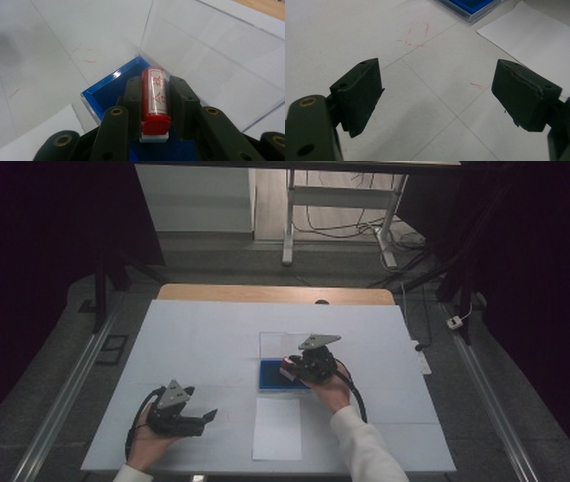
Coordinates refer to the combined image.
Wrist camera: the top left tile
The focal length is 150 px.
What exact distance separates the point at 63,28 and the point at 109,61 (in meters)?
0.120

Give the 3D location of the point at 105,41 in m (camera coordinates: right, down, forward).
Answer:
(-0.058, -0.062, 0.231)

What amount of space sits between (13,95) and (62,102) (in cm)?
6.8

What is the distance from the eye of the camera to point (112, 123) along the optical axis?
0.062m

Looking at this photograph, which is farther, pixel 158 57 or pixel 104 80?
pixel 158 57

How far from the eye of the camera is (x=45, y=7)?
0.295 meters

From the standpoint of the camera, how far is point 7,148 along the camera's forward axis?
0.150m

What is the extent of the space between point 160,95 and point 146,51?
13.6cm

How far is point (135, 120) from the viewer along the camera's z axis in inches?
3.02

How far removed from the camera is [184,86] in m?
0.088

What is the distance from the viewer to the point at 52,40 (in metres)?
0.239

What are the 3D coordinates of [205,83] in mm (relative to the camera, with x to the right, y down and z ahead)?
(77, 4, 179)

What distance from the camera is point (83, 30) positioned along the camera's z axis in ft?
0.816

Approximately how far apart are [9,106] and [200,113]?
0.217 metres

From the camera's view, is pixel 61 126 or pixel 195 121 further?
pixel 61 126

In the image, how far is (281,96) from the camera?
0.535 feet

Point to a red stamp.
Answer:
[154, 100]

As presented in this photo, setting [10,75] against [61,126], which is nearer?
[61,126]
